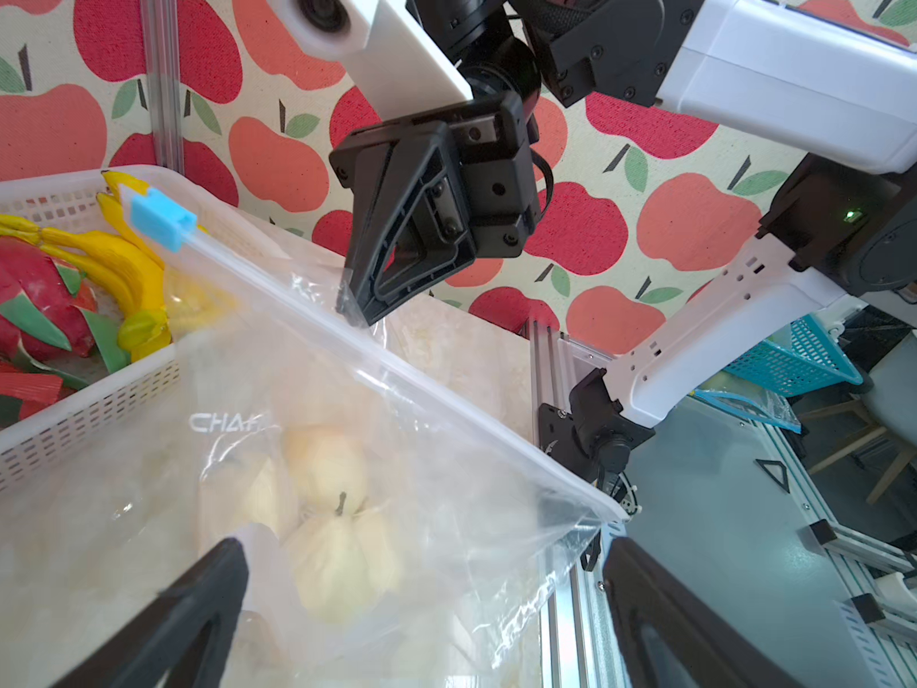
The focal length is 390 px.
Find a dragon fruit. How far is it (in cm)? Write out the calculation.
Pixel: (20, 294)
Endpoints: (19, 239), (19, 354)
Size in the image = 354 - 239 = 115 px
Physical size ≈ 10.4 cm
Depth = focal length * physical size / size in the image = 390 * 10.4 / 115 = 35.3 cm
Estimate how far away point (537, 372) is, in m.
0.662
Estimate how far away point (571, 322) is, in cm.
75.8
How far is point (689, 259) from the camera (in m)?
0.645
